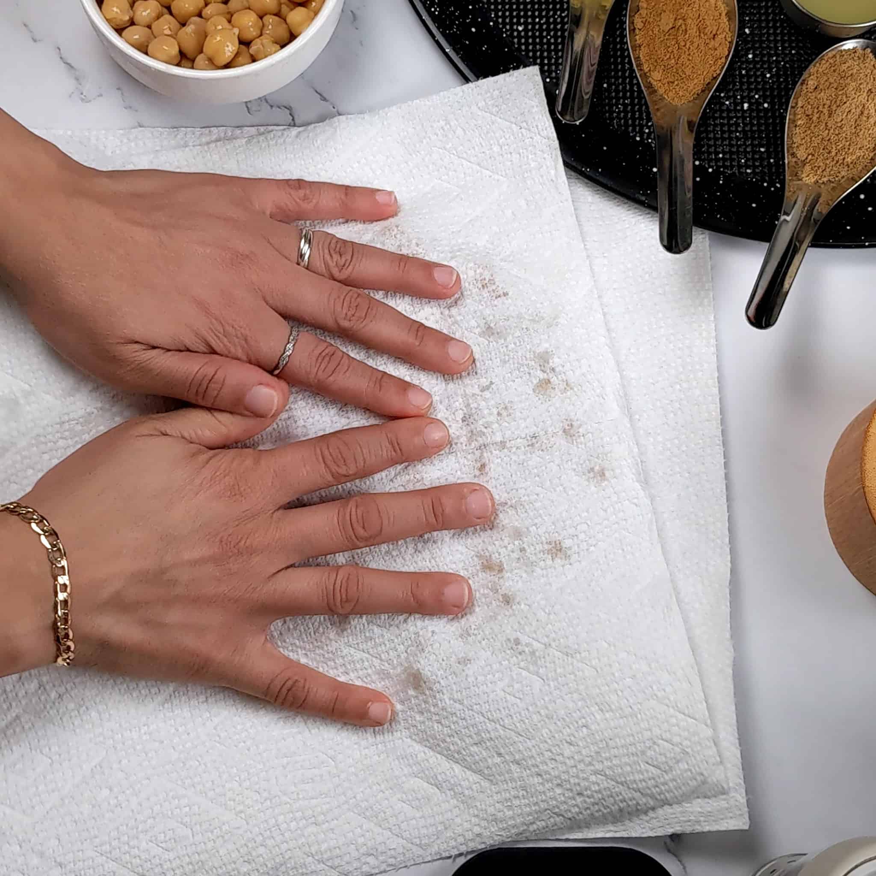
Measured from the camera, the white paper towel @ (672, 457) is 57.6 cm away.
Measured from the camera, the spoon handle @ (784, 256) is 56.9 cm away.
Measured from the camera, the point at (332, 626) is 56.3 cm away.
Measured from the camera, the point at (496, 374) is 57.0 cm away.
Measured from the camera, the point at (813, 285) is 60.2 cm away.
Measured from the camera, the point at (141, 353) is 54.9 cm away.
